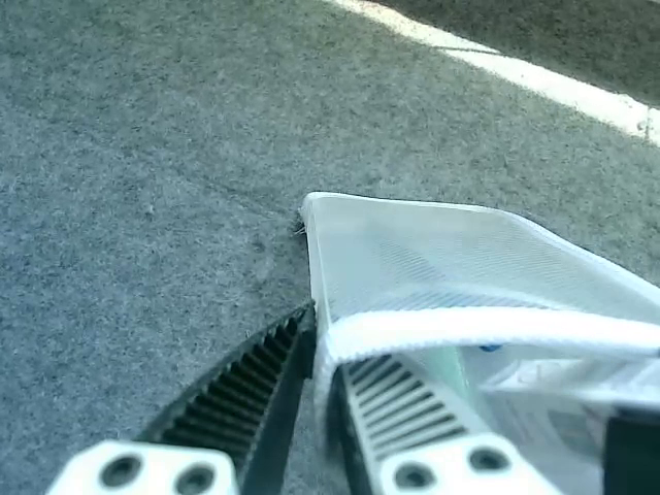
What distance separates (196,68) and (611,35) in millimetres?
319

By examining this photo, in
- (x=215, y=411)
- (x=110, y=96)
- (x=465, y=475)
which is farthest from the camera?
(x=110, y=96)

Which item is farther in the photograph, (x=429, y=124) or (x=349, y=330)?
(x=429, y=124)

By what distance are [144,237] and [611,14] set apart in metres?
0.393

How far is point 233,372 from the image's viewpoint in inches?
4.17

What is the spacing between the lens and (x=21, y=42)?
0.333 m

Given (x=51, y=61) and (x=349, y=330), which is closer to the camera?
(x=349, y=330)

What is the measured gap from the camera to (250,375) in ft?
0.345

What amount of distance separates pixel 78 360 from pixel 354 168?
0.201 meters

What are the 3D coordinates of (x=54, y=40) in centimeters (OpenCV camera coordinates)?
(-19.9, -14.9, 33.5)

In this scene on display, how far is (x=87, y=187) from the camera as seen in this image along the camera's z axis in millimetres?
298

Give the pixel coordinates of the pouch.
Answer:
(443, 259)

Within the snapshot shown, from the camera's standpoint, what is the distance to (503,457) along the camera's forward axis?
3.03 inches

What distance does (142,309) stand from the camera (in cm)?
27.3

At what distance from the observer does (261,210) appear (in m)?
0.298

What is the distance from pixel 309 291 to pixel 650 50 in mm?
328

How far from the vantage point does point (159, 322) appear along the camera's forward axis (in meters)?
0.271

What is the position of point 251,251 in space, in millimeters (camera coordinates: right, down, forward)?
(-49, 2, 288)
